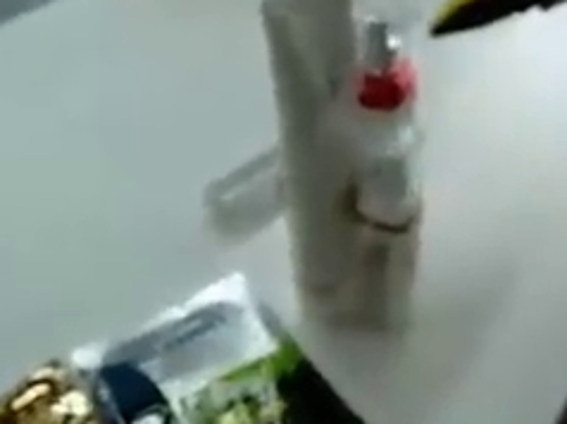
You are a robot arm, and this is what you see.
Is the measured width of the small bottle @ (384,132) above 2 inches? no
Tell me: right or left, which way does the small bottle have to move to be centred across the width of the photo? left
